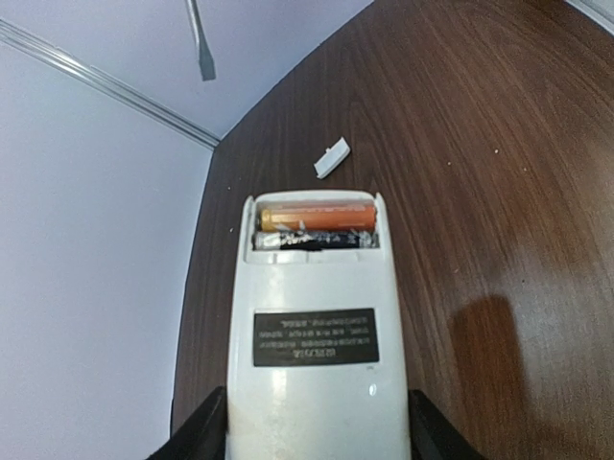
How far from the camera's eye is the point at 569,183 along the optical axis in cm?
16.7

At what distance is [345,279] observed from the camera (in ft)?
0.333

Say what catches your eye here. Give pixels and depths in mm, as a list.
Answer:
- remote control (317, 403): 81 mm
- batteries (317, 216): 120 mm

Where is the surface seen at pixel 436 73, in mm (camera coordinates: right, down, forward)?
(128, -177, 296)

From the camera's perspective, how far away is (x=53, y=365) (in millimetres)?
368

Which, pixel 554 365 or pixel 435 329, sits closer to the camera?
pixel 554 365

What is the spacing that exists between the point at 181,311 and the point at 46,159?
1.358 feet

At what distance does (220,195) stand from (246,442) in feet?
1.870

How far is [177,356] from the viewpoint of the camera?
0.505 metres

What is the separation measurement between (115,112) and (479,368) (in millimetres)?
828

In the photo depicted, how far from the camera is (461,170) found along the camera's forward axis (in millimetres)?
237

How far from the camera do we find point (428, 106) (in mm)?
287

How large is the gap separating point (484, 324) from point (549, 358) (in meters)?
0.050

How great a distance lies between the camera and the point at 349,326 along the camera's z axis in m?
0.093

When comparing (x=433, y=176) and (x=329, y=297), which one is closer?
(x=329, y=297)

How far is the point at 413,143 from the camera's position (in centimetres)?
28.5

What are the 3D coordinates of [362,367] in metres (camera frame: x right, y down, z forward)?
(0.013, 0.036, 0.086)
